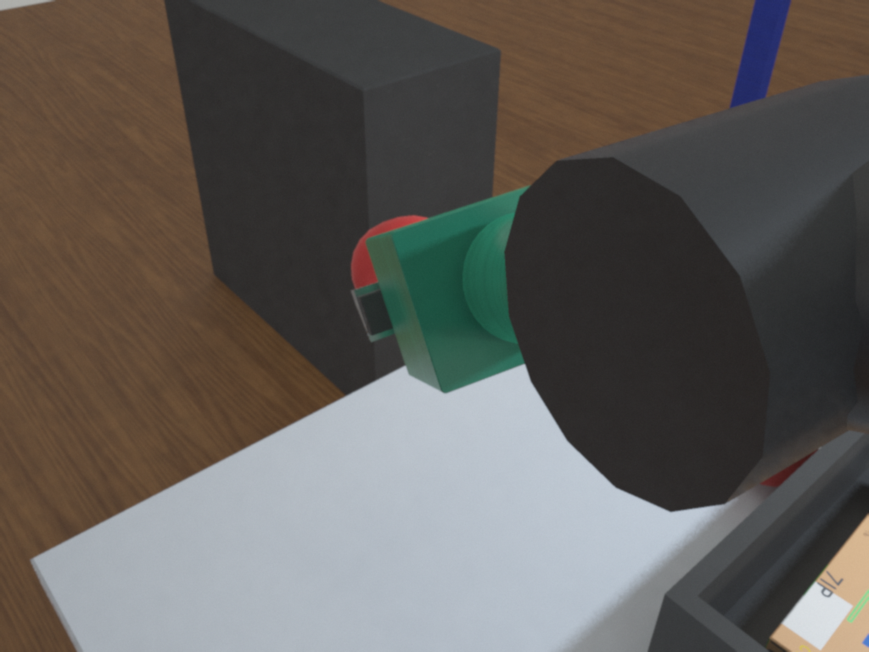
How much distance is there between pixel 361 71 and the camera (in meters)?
1.39

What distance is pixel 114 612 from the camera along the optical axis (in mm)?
531

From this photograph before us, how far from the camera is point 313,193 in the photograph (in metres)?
1.60

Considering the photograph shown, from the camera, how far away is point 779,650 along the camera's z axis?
0.45 meters

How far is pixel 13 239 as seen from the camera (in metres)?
2.36

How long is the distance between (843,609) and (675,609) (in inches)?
3.80

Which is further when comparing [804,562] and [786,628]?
[804,562]

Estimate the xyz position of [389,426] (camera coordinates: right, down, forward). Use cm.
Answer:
(-3.6, 8.0, 66.6)

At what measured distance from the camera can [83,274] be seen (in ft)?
7.31

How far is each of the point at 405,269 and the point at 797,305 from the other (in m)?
0.17

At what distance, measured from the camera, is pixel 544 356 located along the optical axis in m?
0.17

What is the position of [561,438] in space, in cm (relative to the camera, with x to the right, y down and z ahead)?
(10.0, 8.9, 65.7)

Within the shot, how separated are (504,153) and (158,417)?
1.54 meters

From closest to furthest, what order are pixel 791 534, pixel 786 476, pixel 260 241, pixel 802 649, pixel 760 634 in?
1. pixel 802 649
2. pixel 760 634
3. pixel 791 534
4. pixel 786 476
5. pixel 260 241

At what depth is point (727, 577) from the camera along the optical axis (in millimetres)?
487

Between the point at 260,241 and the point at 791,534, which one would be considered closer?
the point at 791,534

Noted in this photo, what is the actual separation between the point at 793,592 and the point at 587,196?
0.49 meters

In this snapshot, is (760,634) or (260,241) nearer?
(760,634)

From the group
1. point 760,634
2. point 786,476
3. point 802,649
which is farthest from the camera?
point 786,476

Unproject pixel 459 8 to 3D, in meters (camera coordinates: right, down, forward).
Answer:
(0.123, -1.558, 4.092)

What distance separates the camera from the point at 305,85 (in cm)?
146.9

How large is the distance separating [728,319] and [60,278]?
233.2 centimetres

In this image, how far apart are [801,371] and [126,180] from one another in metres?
2.77
